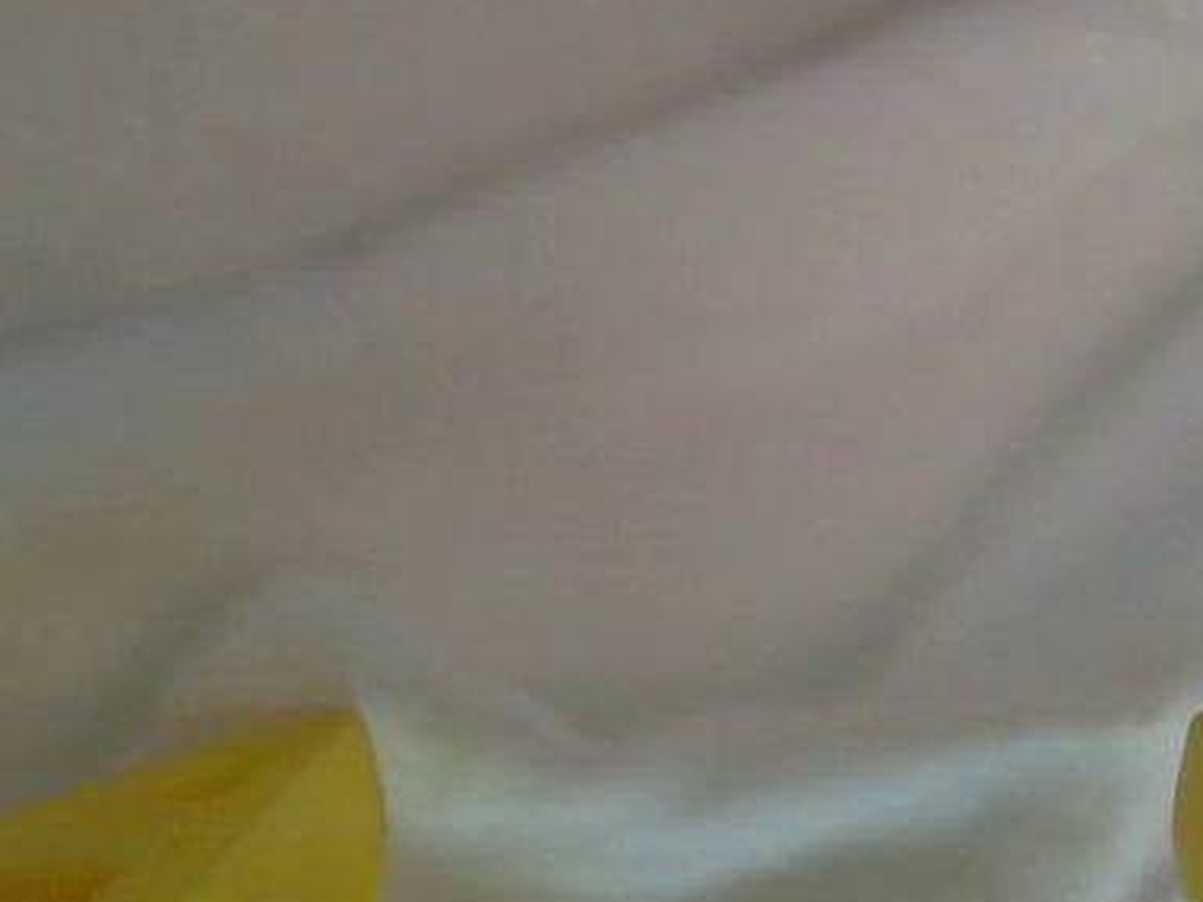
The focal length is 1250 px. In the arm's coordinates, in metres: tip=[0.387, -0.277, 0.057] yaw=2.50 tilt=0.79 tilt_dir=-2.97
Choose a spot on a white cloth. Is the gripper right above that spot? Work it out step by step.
White cloth: at (780, 504)
Spot straight below the gripper: (582, 700)
Gap right in the image ≈ 0.023 m
Gap up in the image ≈ 0.017 m
Image right, in the arm's axes = (cos(yaw), sin(yaw)) = (cos(2.50), sin(2.50)) = (-0.801, 0.598)
Image up, in the arm's axes = (-sin(yaw), cos(yaw)) = (-0.598, -0.801)
Move = gap right * image right + gap up * image up = 0.023 * (-0.801, 0.598) + 0.017 * (-0.598, -0.801) = (-0.029, 0.000) m
Target = tip + move = (0.387, -0.277) + (-0.029, 0.000) = (0.358, -0.277) m
Distance to move = sqrt((-0.029)^2 + 0.000^2) = 0.029 m
Lined up (within 0.02 m)? 0.029 >= 0.02, so no
